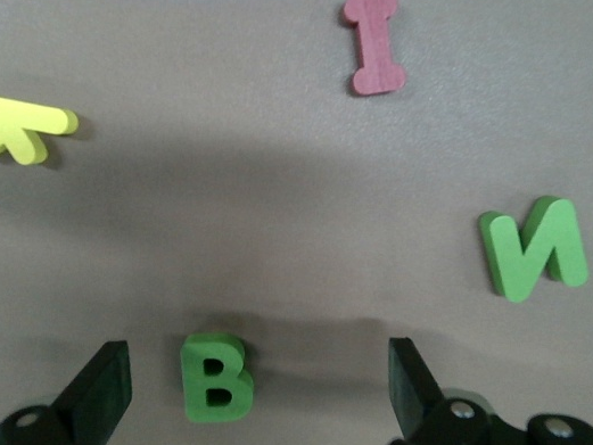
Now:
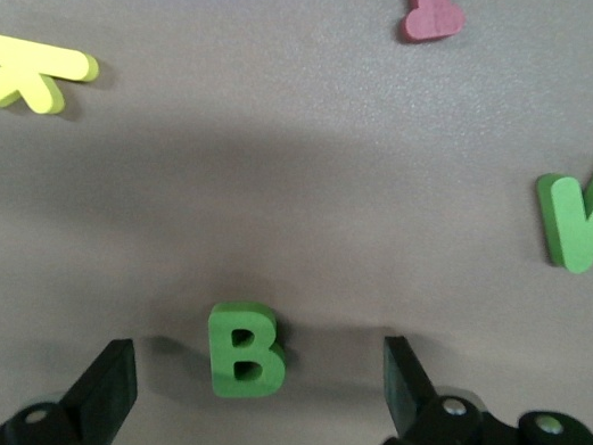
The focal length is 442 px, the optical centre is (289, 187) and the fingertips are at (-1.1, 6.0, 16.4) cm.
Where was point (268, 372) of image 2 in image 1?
[236, 399]
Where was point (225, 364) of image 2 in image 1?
[198, 391]
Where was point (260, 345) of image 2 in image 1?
[229, 373]
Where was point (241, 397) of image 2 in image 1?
[213, 422]
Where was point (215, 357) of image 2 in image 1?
[188, 385]
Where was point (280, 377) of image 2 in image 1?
[248, 403]
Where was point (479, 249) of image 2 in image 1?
[430, 281]
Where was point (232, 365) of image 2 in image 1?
[204, 392]
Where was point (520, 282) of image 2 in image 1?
[467, 311]
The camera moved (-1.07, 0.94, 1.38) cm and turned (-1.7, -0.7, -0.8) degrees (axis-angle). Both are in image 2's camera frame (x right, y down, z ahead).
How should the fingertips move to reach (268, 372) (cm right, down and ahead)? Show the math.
Same point in image 1: (236, 399)
Lens distortion: small
Corrected for the turn = (236, 399) rotated by (1.7, 0.7, 0.8) degrees = (239, 382)
Shift in x = 239 - 268 = -29 px
Pixels from centre = 239 - 289 = -50 px
Depth = (focal length * move right - pixels from centre * move ahead) / shift = (442 * (-1.07) - (-50) * 1.38) / (-29) = (-472.94 - (-69)) / (-29) = -403.94 / (-29) = 13.9 cm
Right of the camera = (x - centre x) * depth / focal length = (268 - 289) * 13.9 / 442 = -0.7 cm
Down from the camera = (y - centre y) * depth / focal length = (372 - 187) * 13.9 / 442 = 5.8 cm
Offset = (right, down, depth) - fingertips = (-0.7, 5.8, 13.9) - (-1.1, 6.0, 16.4) = (0.4, -0.2, -2.5) cm
If I closed now, would that point be between the fingertips? yes
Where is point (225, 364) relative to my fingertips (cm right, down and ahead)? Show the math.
Same point in image 1: (198, 391)
Lens distortion: small
Corrected for the turn = (198, 391) rotated by (1.7, 0.7, 0.8) degrees = (202, 374)
Shift in x = 202 - 225 = -23 px
Pixels from centre = 202 - 289 = -87 px
Depth = (focal length * move right - pixels from centre * move ahead) / shift = (442 * (-1.07) - (-87) * 1.38) / (-23) = (-472.94 - (-120.06)) / (-23) = -352.88 / (-23) = 15.3 cm
Right of the camera = (x - centre x) * depth / focal length = (225 - 289) * 15.3 / 442 = -2.2 cm
Down from the camera = (y - centre y) * depth / focal length = (364 - 187) * 15.3 / 442 = 6.1 cm
Offset = (right, down, depth) - fingertips = (-2.2, 6.1, 15.3) - (-1.1, 6.0, 16.4) = (-1.1, 0.1, -1.1) cm
If I closed now, would that point be between the fingertips? yes
